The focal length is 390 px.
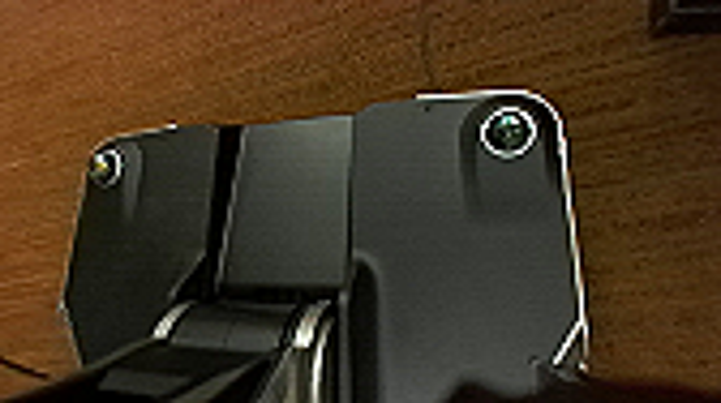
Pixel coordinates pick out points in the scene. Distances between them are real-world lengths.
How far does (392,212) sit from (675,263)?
0.447 meters

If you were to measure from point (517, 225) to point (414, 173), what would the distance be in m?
0.120

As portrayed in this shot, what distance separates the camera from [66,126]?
916mm

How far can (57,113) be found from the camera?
0.957 m

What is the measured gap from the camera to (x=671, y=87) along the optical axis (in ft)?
1.926

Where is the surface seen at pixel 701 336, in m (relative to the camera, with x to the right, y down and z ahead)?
(0.485, 0.192, 0.548)

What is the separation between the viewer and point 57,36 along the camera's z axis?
3.255 ft

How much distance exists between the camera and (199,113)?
0.826 metres

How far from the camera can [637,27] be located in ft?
2.005

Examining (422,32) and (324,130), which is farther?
(422,32)

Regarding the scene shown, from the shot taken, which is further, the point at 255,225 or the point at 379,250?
the point at 255,225

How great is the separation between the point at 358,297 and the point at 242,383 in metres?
0.161

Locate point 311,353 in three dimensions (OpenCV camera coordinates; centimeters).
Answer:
(-4.2, 13.3, 33.8)

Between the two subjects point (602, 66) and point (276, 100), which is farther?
point (276, 100)

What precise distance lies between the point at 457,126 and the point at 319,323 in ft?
0.830

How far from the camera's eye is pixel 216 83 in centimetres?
82.0

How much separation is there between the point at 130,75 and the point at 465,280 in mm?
888

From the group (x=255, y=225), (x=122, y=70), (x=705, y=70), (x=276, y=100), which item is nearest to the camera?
(x=255, y=225)

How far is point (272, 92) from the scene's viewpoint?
30.12 inches

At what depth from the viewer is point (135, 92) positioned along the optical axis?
89.0cm

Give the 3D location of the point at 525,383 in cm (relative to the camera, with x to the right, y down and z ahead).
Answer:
(15.4, 17.0, 36.0)

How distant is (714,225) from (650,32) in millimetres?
304

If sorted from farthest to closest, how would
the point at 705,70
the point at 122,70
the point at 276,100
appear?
the point at 122,70 → the point at 276,100 → the point at 705,70
